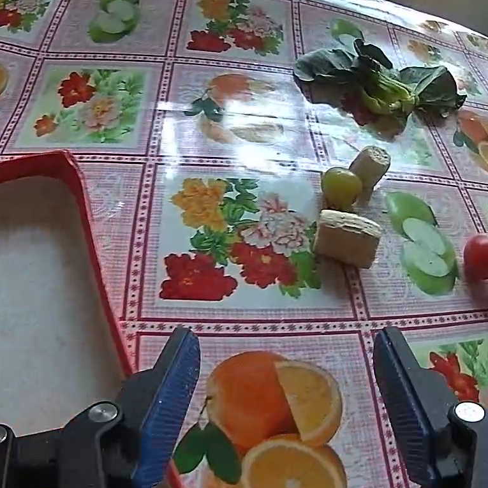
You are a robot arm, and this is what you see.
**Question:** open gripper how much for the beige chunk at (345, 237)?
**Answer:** About 1.4 in

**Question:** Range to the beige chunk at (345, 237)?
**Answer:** About 8.6 in

